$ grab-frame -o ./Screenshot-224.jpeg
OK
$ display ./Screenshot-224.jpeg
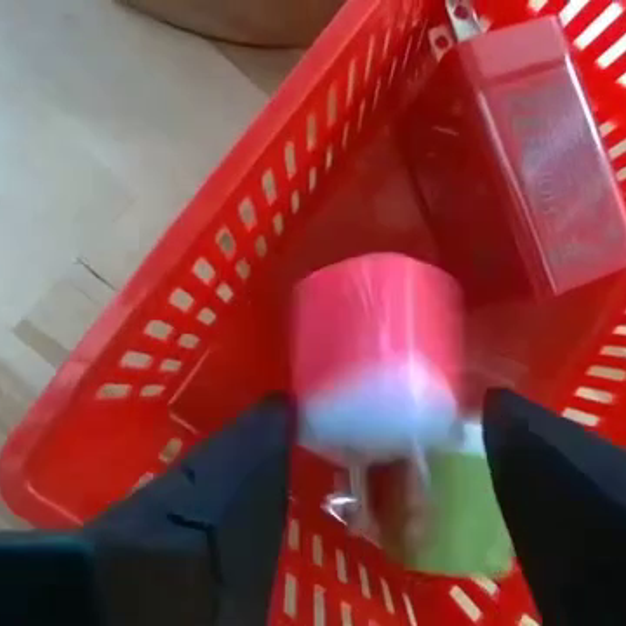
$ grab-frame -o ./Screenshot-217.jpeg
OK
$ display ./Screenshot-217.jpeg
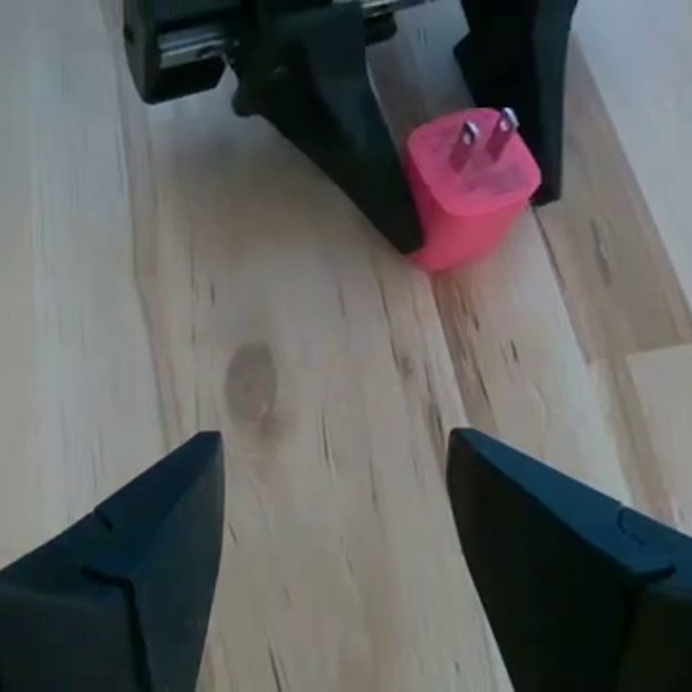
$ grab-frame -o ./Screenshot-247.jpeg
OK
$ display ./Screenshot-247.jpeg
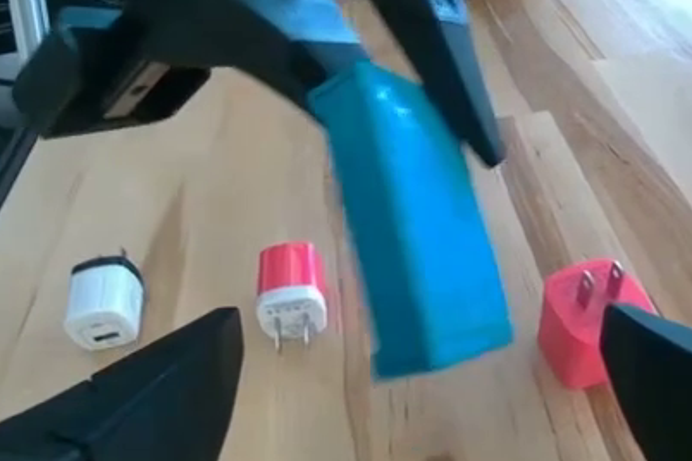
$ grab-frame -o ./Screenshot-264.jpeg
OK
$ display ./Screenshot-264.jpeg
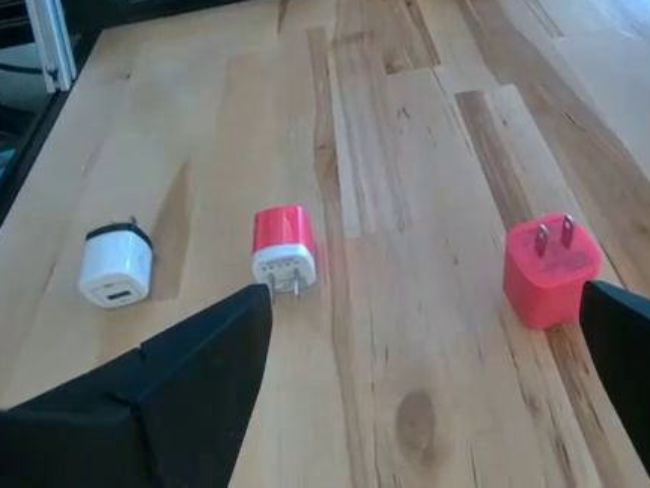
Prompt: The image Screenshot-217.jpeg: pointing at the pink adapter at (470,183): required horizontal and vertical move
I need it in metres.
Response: 0.042 m right, 0.036 m up.

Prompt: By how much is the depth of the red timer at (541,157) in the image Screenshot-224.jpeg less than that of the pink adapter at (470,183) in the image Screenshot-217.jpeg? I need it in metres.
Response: 0.068 m.

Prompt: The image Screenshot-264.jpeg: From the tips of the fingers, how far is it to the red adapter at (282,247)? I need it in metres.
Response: Approx. 0.144 m.

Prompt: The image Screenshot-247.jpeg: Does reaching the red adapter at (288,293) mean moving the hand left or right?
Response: Left.

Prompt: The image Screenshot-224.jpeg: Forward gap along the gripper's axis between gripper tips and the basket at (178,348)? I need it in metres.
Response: Approx. 0.017 m.

